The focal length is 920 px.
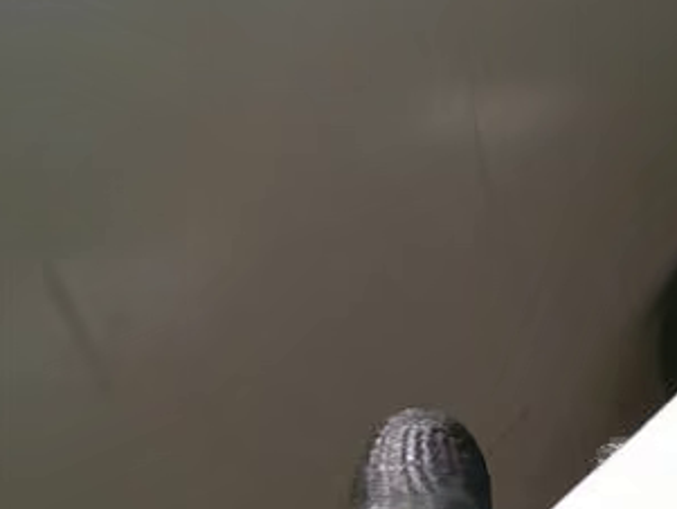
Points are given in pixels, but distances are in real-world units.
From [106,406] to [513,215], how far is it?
0.20 metres

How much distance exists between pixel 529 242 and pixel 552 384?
0.218ft

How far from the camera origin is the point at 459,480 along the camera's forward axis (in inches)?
2.91

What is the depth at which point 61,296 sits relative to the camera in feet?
0.78

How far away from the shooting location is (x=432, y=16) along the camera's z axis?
352mm

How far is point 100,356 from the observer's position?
0.24 metres

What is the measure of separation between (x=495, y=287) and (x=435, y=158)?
6.2 cm

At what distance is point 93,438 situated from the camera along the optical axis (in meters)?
0.24

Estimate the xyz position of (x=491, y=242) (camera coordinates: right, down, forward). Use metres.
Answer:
(0.063, -0.005, 0.376)

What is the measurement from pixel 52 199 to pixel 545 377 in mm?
239

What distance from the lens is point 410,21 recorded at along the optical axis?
343 millimetres

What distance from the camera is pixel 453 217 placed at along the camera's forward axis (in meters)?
0.36

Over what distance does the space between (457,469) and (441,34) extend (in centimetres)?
30.0

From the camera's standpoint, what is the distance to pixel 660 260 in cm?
49.5

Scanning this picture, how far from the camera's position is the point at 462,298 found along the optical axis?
0.36m

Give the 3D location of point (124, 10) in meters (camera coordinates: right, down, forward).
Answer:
(-0.054, -0.062, 0.257)

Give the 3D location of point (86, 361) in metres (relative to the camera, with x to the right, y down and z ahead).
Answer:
(-0.063, 0.028, 0.242)
